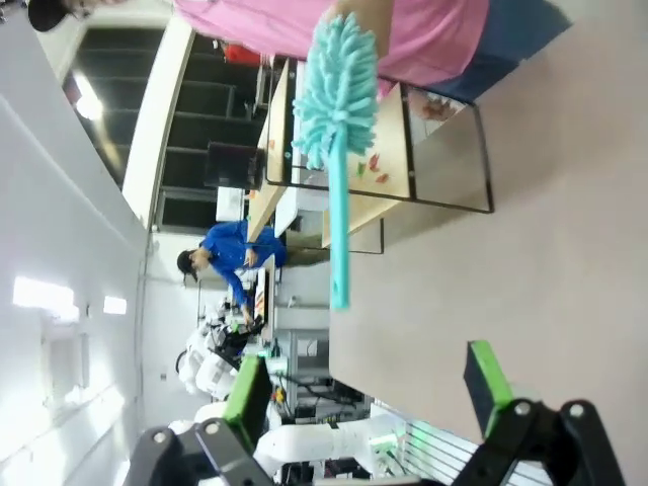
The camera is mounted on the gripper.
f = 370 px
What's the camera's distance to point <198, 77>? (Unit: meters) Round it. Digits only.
6.72
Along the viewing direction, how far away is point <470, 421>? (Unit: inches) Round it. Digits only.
21
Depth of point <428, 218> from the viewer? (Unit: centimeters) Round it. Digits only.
71
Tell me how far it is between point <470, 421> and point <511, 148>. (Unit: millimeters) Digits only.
446
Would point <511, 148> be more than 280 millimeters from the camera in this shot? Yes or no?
yes
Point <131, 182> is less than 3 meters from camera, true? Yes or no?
no
